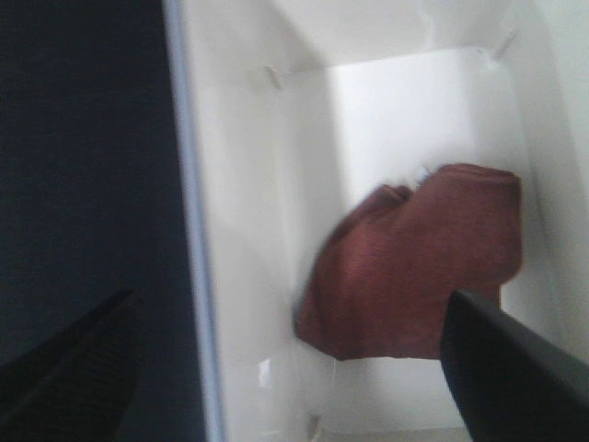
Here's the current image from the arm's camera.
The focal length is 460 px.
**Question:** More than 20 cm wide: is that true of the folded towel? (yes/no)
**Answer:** no

